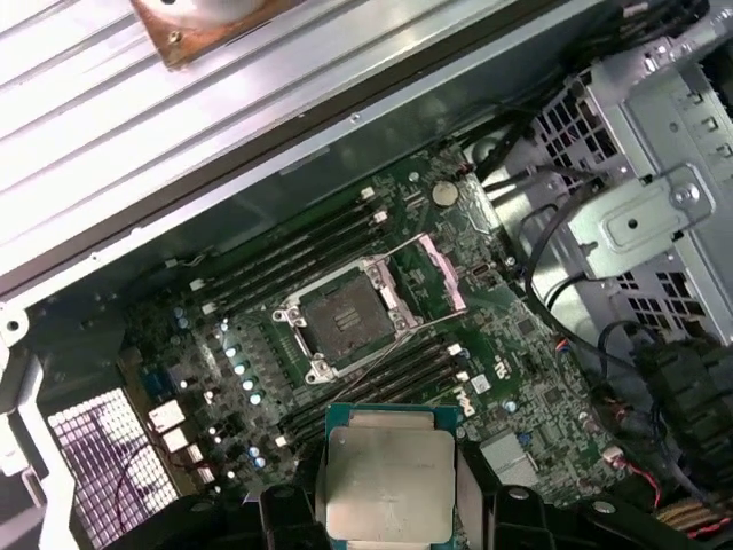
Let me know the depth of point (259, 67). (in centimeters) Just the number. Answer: 38.1
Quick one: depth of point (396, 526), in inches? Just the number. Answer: 5.9
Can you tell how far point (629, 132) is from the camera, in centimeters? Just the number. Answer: 28.0
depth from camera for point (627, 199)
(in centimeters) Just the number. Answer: 27.8
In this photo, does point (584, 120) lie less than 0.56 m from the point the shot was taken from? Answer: yes
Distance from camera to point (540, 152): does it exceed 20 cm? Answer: yes
